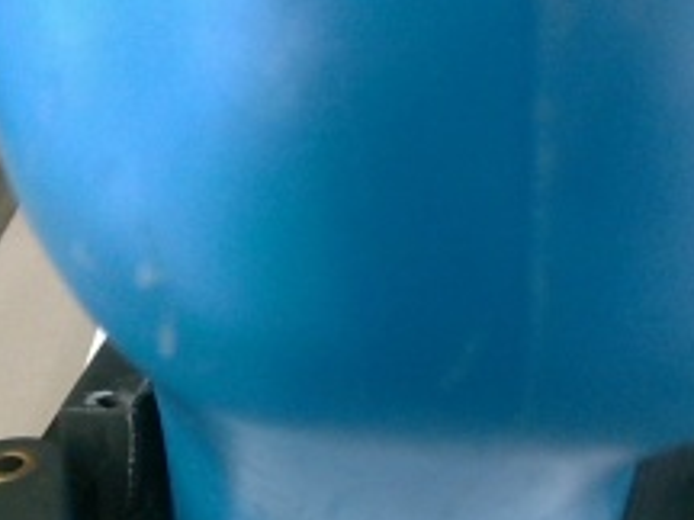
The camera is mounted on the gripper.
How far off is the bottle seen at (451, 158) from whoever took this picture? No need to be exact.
approximately 4 cm
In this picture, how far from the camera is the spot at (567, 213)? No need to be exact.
approximately 4 cm
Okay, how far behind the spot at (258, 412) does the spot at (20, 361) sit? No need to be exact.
approximately 112 cm
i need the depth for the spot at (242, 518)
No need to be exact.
approximately 6 cm
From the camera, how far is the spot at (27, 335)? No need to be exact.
approximately 120 cm
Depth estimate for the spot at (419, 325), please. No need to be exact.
approximately 4 cm
